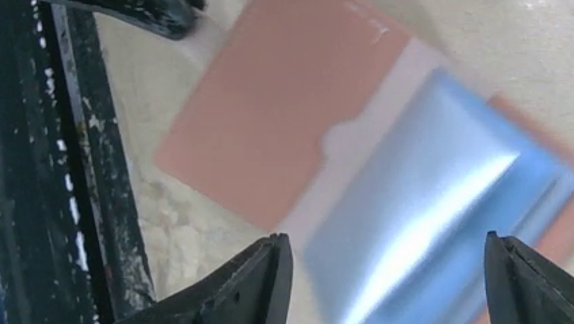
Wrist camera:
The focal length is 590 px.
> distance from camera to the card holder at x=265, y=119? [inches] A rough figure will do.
~10 inches
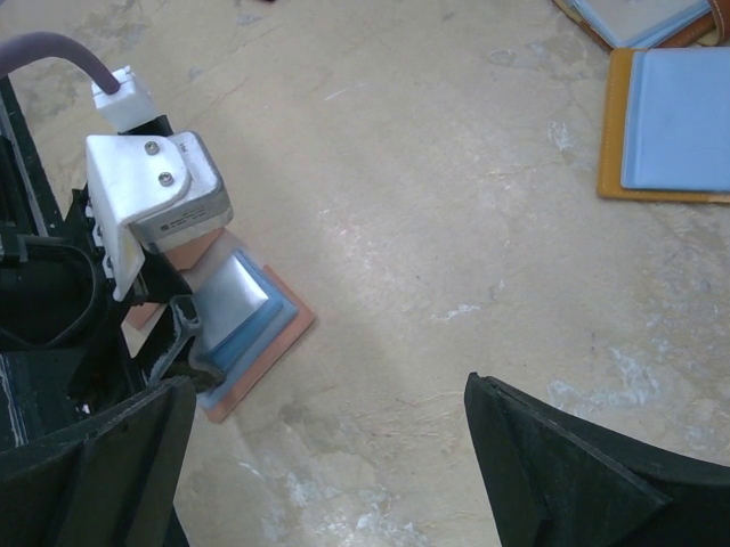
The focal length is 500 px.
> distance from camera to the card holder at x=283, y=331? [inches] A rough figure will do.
~13 inches
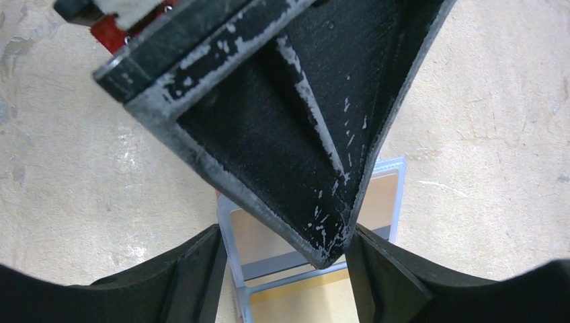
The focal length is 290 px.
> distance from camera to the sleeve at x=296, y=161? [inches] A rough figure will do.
~3 inches
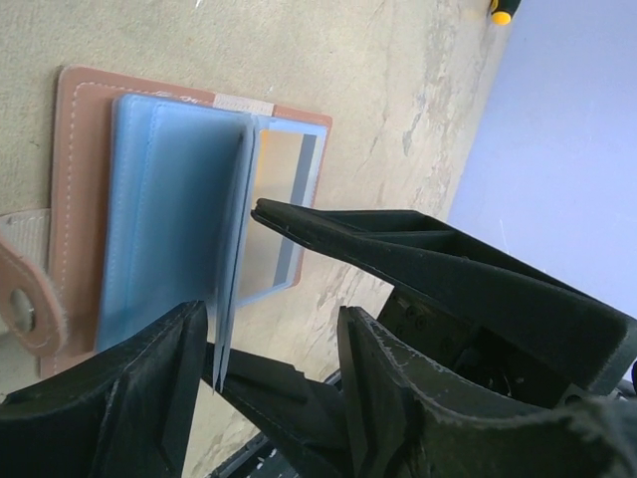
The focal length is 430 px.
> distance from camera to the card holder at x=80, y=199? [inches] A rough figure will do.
~5 inches
